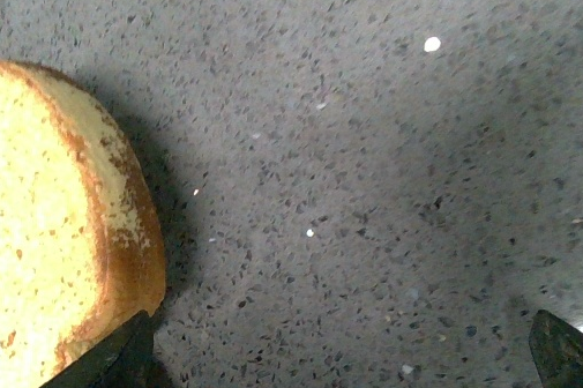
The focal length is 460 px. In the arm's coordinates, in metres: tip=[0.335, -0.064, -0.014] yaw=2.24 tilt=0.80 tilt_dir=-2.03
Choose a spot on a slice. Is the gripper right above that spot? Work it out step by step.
Slice: at (43, 239)
Where the gripper would land: (366, 318)
Gap right in the picture ≈ -0.080 m
Gap up in the picture ≈ 0.020 m
Picture right, in the arm's axes = (cos(yaw), sin(yaw)) = (cos(2.24), sin(2.24)) = (-0.620, 0.784)
Picture up, in the arm's axes = (-sin(yaw), cos(yaw)) = (-0.784, -0.620)
Move = gap right · picture right + gap up · picture up = -0.080 · (-0.620, 0.784) + 0.020 · (-0.784, -0.620) = (0.034, -0.075) m
Goal = tip + move = (0.335, -0.064) + (0.034, -0.075) = (0.369, -0.139) m
Distance to move = √(0.034² + (-0.075)²) = 0.082 m
Lined up (within 0.02 m)? 0.082 ≥ 0.02, so no
